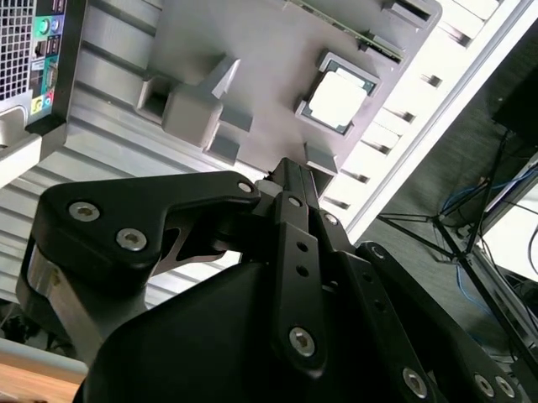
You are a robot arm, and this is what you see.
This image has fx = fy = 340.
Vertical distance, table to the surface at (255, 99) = 0.0 cm
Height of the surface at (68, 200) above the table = 26.7 cm
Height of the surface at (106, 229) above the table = 27.2 cm
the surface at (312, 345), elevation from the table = 28.7 cm
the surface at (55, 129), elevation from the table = 3.6 cm
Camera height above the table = 32.7 cm
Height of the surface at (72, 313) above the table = 28.3 cm
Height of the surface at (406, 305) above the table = 25.7 cm
